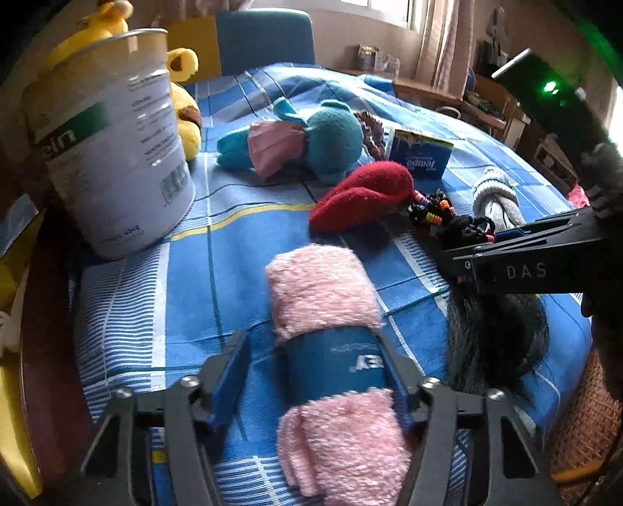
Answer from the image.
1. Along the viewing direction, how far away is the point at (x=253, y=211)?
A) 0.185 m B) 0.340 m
A)
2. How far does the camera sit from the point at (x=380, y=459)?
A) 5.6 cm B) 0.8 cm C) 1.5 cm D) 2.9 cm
A)
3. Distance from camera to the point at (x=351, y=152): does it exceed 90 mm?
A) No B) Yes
B)
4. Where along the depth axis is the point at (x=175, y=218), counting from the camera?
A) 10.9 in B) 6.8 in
B)
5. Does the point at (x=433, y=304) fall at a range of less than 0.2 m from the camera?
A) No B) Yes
B)
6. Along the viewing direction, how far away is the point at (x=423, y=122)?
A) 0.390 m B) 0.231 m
A)
